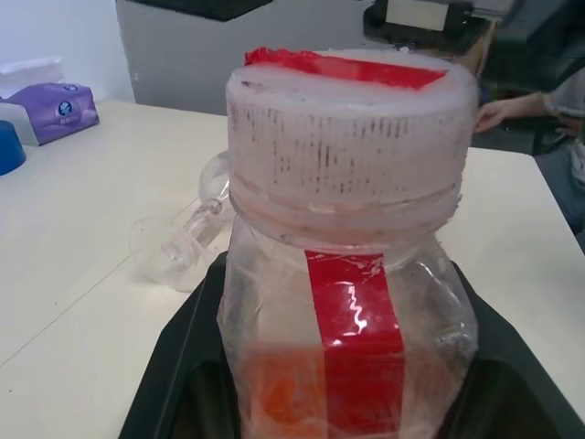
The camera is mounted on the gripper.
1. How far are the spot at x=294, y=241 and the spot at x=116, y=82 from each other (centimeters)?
84.2 cm.
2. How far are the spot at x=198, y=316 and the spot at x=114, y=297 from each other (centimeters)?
24.6 cm.
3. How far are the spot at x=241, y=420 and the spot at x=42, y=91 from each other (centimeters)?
63.4 cm.
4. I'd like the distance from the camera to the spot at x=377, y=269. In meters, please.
0.061 m.
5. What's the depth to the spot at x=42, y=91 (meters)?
0.532 m.
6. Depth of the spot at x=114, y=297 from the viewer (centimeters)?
27.7 cm.
